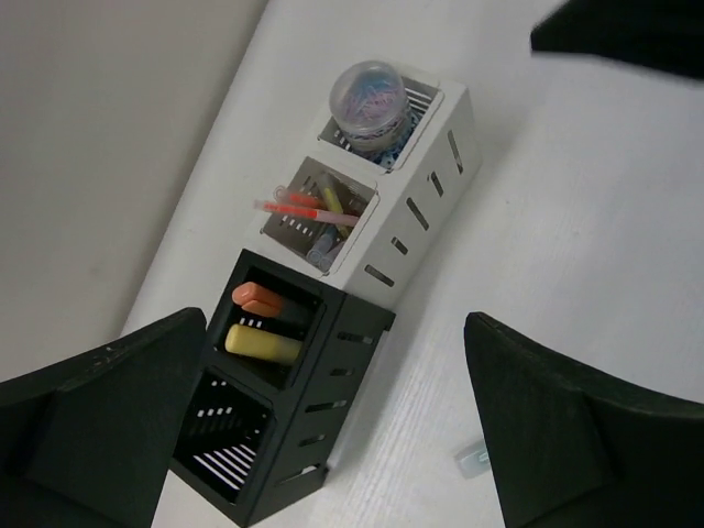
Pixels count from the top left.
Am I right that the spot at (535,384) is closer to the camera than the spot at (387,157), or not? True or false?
True

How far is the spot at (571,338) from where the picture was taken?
36.8 centimeters

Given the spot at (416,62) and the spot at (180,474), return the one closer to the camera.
The spot at (180,474)

